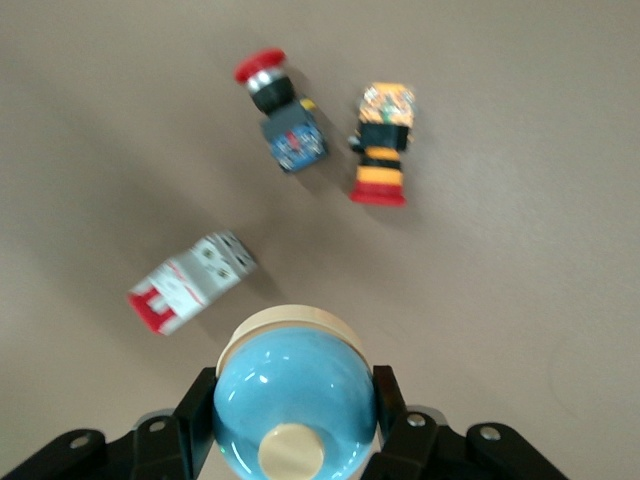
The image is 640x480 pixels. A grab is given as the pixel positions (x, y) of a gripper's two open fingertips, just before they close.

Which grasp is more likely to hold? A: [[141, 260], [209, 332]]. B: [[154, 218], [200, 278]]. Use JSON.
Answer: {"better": "A", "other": "finger_hits_object"}

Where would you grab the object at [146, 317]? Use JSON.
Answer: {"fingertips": [[169, 247], [221, 311]]}

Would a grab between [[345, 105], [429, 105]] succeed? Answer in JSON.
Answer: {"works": true}

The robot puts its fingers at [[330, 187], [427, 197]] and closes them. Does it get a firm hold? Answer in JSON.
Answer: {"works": true}

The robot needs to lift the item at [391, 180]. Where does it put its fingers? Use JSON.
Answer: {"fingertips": [[373, 208], [384, 79]]}

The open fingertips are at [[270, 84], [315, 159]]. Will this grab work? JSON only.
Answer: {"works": false, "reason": "too_narrow"}

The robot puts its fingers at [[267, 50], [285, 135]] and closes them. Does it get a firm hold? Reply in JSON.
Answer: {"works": false, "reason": "finger_hits_object"}

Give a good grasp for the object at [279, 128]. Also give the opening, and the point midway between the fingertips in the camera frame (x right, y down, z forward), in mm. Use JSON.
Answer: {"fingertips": [[254, 134], [326, 93]], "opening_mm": 59, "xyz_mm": [-23, -90, 273]}

